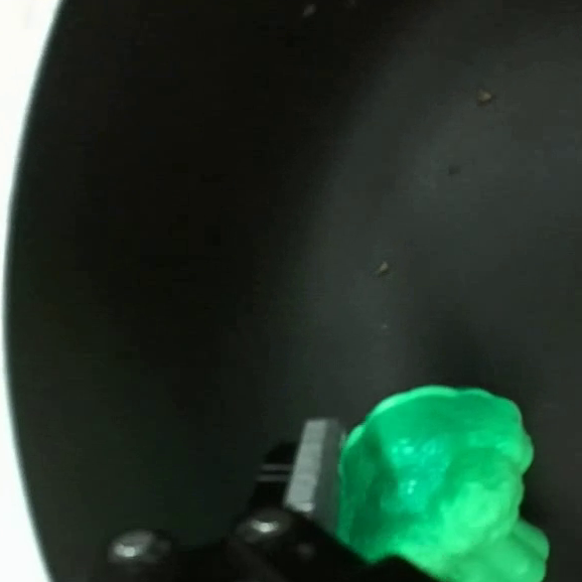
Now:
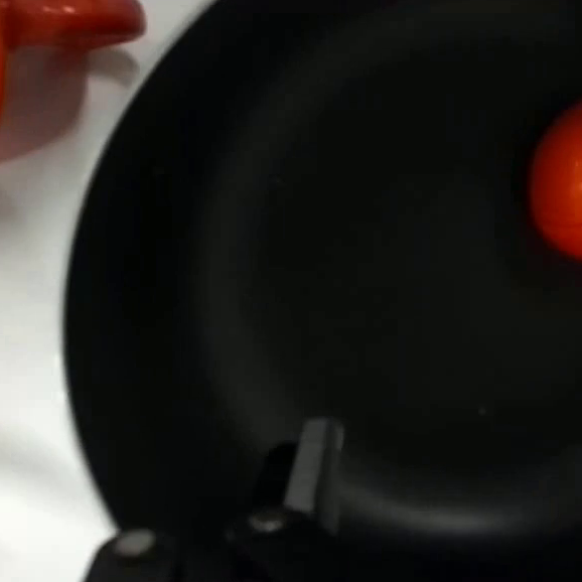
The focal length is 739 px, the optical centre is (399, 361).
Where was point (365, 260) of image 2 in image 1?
[549, 260]
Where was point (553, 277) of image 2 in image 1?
out of view
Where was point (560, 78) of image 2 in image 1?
out of view
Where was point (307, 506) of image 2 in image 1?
on the gripper
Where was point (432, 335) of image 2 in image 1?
out of view
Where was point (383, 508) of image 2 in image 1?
out of view
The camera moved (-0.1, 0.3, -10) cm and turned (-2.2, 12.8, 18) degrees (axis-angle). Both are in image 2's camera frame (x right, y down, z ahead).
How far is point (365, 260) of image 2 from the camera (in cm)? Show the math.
In image 1: (549, 260)
Lens distortion: small
Corrected for the turn = (549, 260) rotated by (2.2, -12.8, -18) degrees = (343, 217)
Disparity in y = 217 - 260 = -43 px
Pixels from centre = 217 - 361 = -144 px
Depth = (focal length * move down - pixels from centre * move ahead) / disparity = (739 * 0.3 - (-144) * (-10)) / (-43) = (221.7 - 1440) / (-43) = -1218.3 / (-43) = 28.3 cm
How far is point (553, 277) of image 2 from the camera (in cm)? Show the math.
In image 1: out of view, so can't triangulate
Depth: about 29.9 cm
